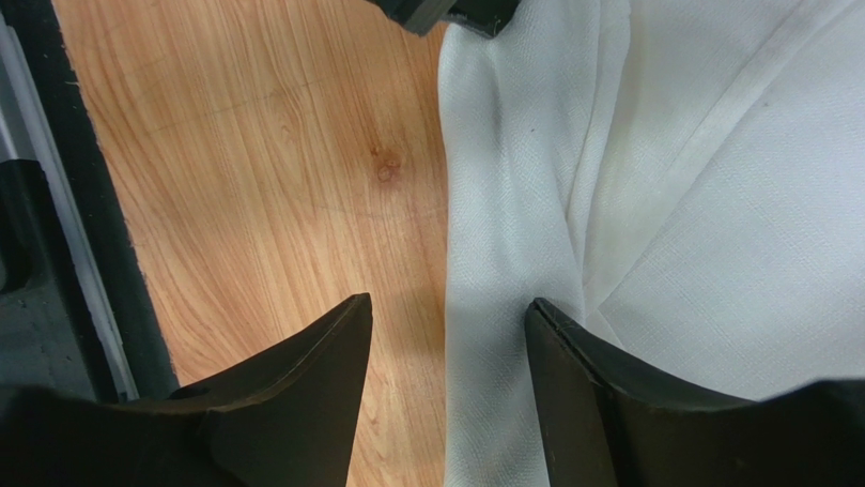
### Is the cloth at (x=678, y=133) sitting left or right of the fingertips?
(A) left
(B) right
(B)

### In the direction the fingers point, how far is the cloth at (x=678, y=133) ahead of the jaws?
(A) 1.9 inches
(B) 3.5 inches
(A)

